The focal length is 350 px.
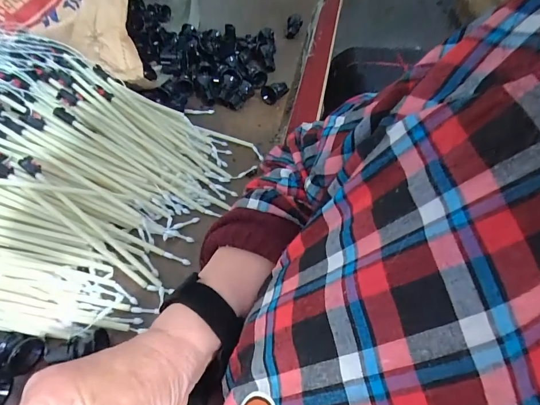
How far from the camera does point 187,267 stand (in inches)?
14.87

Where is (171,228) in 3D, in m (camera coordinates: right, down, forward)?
(-0.112, 0.030, 0.398)

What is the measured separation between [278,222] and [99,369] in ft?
0.504

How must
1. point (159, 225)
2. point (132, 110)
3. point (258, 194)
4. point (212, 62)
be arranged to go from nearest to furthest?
point (258, 194) < point (159, 225) < point (132, 110) < point (212, 62)

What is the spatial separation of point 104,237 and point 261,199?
18.8 cm

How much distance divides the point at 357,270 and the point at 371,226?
0.026 metres

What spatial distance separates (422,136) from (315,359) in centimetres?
12.8

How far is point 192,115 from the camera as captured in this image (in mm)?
524

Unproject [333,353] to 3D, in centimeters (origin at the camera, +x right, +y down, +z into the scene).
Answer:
(3.0, 7.2, 16.6)

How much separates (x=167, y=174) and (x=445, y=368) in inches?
14.10

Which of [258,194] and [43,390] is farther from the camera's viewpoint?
[258,194]

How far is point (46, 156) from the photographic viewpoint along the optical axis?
379 millimetres

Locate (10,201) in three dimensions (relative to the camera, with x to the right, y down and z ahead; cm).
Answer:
(-26.2, -0.1, 35.3)

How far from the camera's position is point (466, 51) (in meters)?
0.187

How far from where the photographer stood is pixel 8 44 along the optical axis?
1.397 ft

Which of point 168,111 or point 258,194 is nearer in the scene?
point 258,194

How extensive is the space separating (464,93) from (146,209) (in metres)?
0.336

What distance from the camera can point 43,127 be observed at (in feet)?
1.263

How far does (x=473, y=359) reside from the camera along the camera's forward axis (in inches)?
5.03

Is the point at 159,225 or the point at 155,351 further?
the point at 159,225

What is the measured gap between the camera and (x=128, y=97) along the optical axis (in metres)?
0.463

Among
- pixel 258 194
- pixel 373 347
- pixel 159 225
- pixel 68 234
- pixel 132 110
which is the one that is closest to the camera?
pixel 373 347

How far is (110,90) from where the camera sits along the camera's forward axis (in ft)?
1.459
